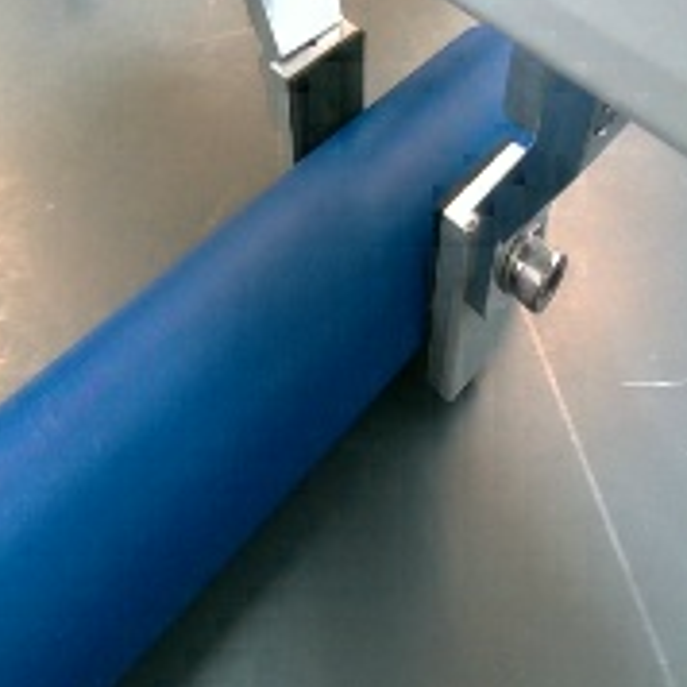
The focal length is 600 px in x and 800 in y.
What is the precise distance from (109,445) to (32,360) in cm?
5.4

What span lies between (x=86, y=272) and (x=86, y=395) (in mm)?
58

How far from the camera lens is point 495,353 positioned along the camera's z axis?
150mm

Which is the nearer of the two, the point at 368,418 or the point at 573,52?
the point at 573,52

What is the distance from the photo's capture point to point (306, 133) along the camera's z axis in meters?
0.152

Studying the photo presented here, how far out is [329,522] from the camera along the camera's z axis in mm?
128

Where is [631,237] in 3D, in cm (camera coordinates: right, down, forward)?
(8.2, -2.3, 17.1)

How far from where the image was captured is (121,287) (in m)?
0.156

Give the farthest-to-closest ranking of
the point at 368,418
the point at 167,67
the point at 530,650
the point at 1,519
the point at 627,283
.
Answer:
the point at 167,67, the point at 627,283, the point at 368,418, the point at 530,650, the point at 1,519

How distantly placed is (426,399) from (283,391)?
4.0cm

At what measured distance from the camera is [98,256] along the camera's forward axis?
0.526ft

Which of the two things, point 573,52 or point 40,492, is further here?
point 40,492

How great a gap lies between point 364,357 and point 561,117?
5.2 centimetres

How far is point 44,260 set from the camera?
0.159m

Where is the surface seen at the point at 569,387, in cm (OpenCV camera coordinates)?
(5.6, 0.8, 14.6)

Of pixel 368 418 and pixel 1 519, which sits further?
pixel 368 418

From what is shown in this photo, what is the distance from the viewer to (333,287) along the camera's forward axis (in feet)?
0.406

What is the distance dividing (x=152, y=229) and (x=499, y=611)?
0.376ft

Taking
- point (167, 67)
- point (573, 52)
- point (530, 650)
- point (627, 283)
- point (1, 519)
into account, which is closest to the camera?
point (573, 52)

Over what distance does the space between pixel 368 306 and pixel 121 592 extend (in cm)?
6.3

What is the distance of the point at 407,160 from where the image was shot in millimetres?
137

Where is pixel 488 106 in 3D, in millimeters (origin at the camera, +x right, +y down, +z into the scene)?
(35, -43, 148)

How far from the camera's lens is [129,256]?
6.31 inches
